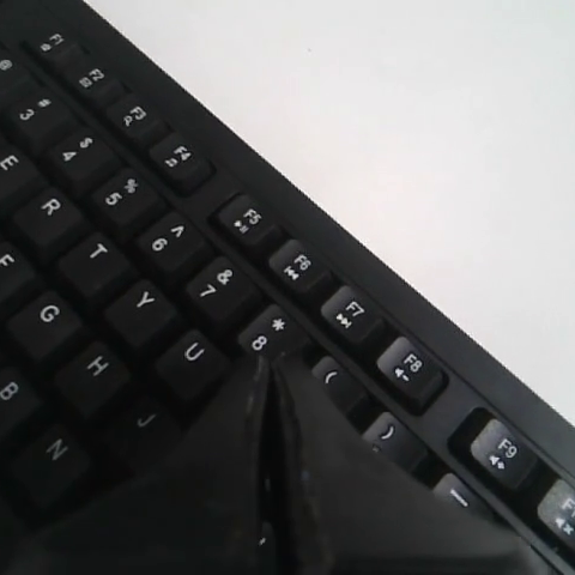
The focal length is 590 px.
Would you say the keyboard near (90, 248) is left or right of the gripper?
Left.
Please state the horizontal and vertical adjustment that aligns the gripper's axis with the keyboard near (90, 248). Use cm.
Left by 4.6 cm, up by 2.3 cm.
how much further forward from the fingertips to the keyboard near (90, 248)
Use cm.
4.7 cm.
